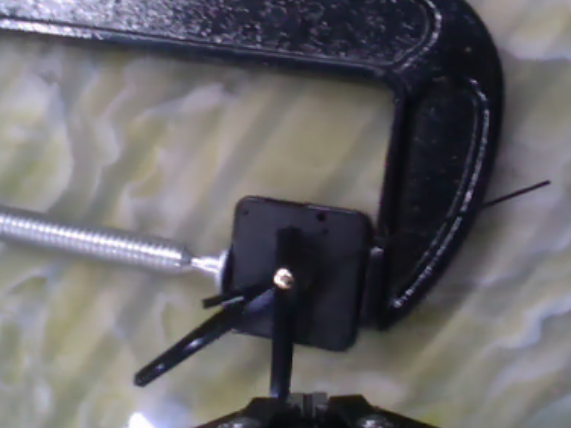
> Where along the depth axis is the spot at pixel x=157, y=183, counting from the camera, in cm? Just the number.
29.5
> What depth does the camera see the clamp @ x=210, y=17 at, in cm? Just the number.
27.0
